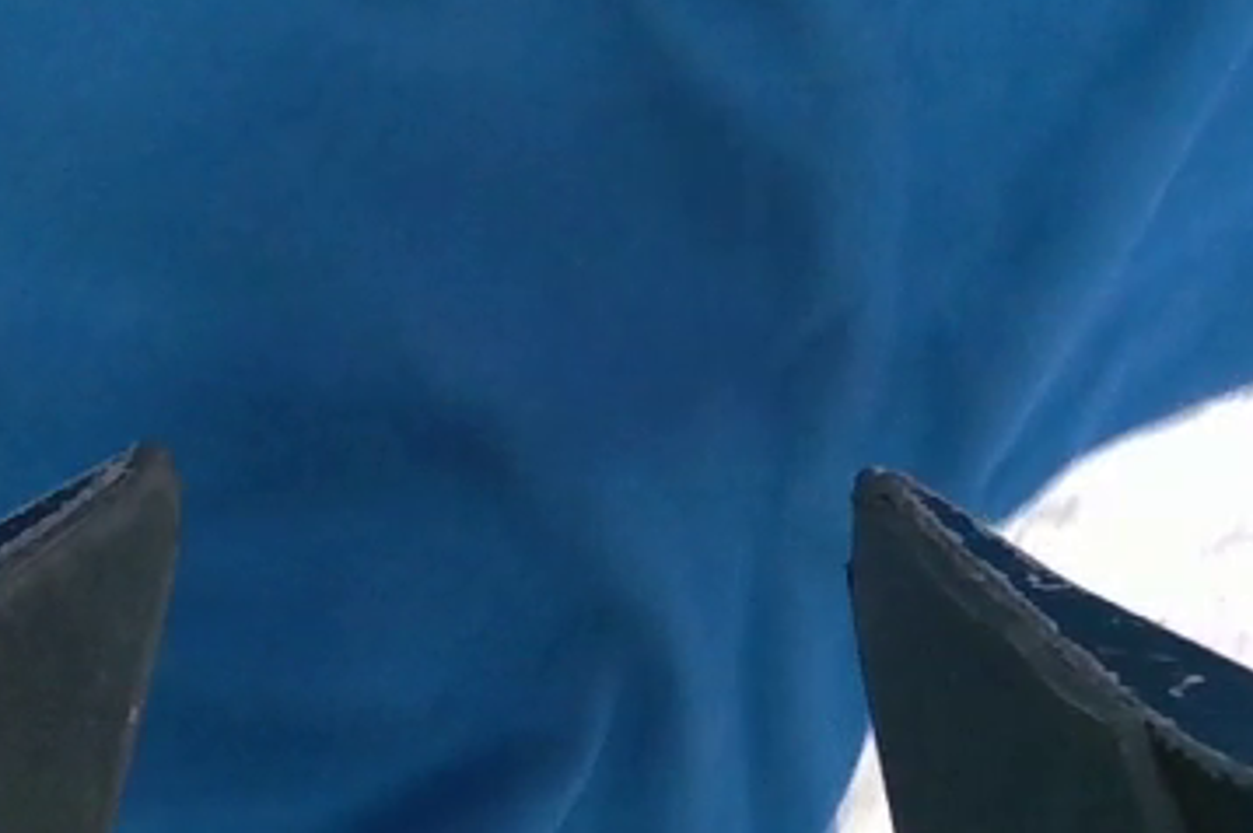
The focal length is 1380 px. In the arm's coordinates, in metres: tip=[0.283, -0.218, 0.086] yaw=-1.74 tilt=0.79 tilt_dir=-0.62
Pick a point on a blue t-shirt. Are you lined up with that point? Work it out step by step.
Blue t-shirt: pixel (561, 22)
Where the gripper would land if lowered straight down: (341, 365)
Error right in the image ≈ 0.035 m
Error up in the image ≈ 0.053 m
Image right, in the arm's axes = (cos(yaw), sin(yaw)) = (cos(-1.74), sin(-1.74)) = (-0.168, -0.986)
Image up, in the arm's axes = (-sin(yaw), cos(yaw)) = (0.986, -0.168)
Move = error right * image right + error up * image up = 0.035 * (-0.168, -0.986) + 0.053 * (0.986, -0.168) = (0.046, -0.043) m
Target = tip + move = (0.283, -0.218) + (0.046, -0.043) = (0.329, -0.261) m
Length of the move = sqrt(0.046^2 + (-0.043)^2) = 0.063 m
Lined up (within 0.02 m)? 0.063 >= 0.02, so no
